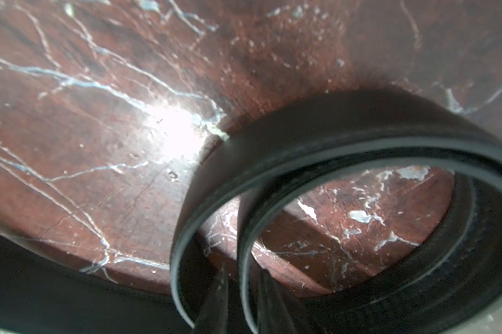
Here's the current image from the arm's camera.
Operator: In end-effector terms, how much left/right and up/down until the tool tip points at the belt located at <11, 296>?
Robot: Shift it 4.8 inches left and 1.1 inches down.
Operator: How far does the belt located at <11, 296> lie from the point of view of this shot?
Robot: It's 4.6 inches away.
